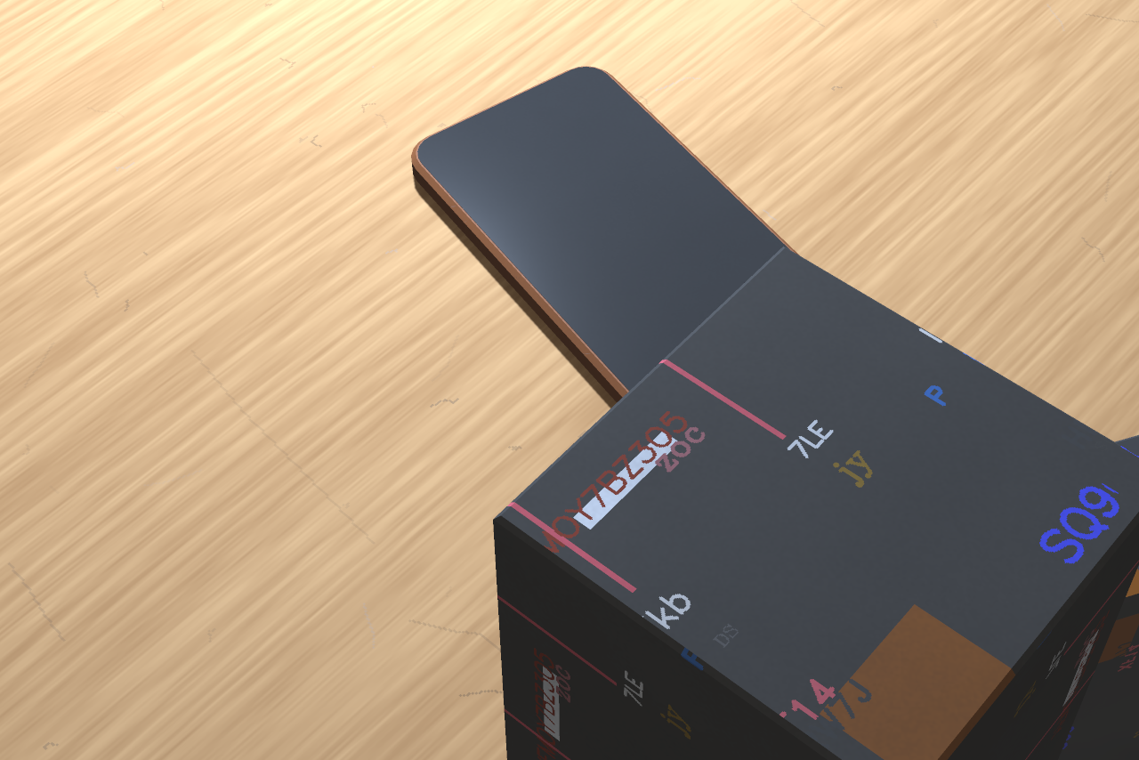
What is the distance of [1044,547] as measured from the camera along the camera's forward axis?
259mm

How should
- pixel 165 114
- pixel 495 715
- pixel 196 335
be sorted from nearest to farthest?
1. pixel 495 715
2. pixel 196 335
3. pixel 165 114

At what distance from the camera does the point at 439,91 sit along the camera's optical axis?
23.84 inches

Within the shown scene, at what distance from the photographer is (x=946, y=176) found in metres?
0.581

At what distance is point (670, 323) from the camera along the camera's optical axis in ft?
1.752

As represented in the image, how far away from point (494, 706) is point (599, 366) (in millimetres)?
105

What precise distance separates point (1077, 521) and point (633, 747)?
0.071m

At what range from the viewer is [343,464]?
0.514m

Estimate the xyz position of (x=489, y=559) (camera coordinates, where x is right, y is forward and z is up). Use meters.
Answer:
(-0.021, 0.495, -0.046)

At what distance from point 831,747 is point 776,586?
2.4 cm

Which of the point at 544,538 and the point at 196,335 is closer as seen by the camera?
the point at 544,538

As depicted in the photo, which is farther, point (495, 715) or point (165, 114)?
point (165, 114)

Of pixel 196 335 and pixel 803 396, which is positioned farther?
pixel 196 335

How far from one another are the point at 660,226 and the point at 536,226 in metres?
0.036

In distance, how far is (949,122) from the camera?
59.6cm

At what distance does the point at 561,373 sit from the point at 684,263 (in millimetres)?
49

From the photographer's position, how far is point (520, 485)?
510 millimetres

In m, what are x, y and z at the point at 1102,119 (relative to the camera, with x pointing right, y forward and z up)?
(0.166, 0.597, 0.081)

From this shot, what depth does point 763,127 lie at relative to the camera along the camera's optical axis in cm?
59.5

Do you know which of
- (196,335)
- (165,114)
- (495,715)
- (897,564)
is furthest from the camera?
(165,114)

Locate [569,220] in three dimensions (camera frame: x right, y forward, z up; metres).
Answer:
(0.000, 0.559, 0.047)

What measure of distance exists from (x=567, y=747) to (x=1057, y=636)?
0.260 ft

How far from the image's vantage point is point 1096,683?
0.400 metres
